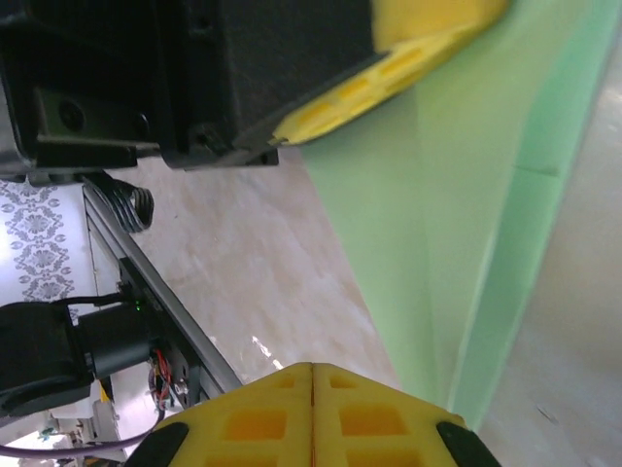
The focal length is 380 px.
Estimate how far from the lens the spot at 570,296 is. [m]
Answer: 0.094 m
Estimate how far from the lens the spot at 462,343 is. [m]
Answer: 0.121 m
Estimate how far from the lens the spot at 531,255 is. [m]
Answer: 0.099 m
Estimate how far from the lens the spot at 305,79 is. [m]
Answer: 0.076 m
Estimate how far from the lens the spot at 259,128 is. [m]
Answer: 0.081 m
